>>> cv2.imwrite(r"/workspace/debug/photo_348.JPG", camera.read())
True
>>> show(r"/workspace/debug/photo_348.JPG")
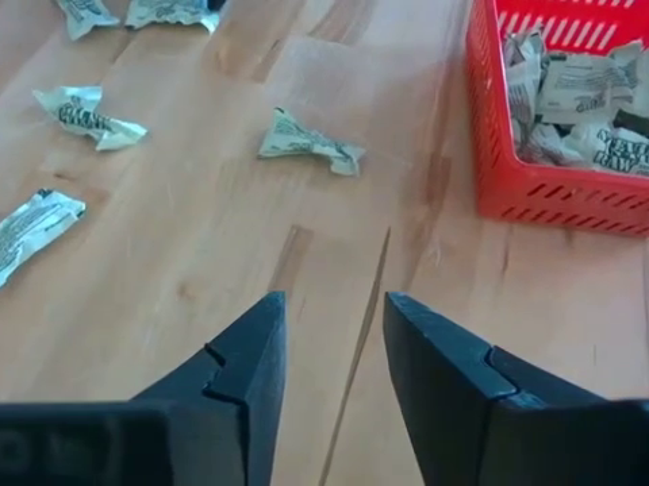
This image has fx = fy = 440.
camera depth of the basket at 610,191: 17.3cm.
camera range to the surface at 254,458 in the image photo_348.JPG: 6.5cm.
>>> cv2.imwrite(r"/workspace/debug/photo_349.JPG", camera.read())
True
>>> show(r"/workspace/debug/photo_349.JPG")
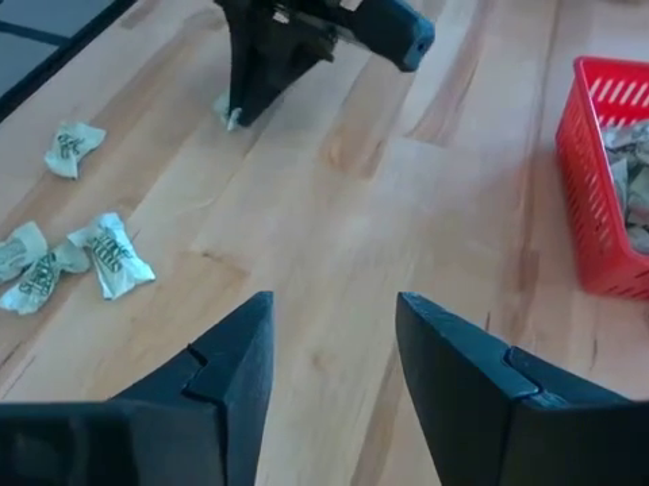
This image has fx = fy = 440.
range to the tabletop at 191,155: 30.0cm.
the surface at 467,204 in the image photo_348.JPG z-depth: 22.1cm.
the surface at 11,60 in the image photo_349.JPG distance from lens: 161.1cm.
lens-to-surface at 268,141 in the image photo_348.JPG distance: 22.1cm.
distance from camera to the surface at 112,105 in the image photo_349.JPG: 32.5cm.
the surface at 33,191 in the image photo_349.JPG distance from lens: 27.9cm.
